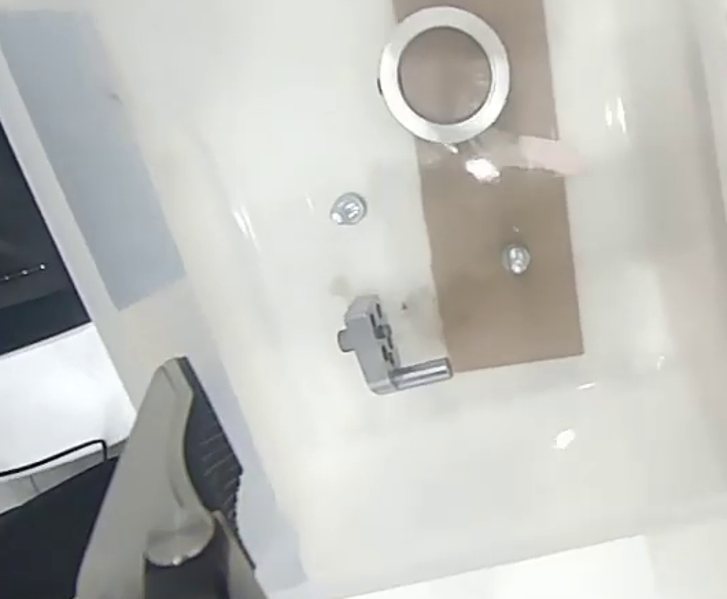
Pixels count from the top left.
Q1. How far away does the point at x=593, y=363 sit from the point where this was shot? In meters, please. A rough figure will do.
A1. 0.29 meters

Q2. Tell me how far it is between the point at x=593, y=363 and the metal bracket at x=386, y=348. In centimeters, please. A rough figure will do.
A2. 10 centimeters

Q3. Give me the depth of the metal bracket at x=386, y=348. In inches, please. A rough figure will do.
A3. 11 inches

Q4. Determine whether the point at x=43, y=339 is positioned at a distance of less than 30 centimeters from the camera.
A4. no

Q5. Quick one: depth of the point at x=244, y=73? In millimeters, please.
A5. 274 millimeters

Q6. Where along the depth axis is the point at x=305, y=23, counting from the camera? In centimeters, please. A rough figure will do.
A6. 26 centimeters

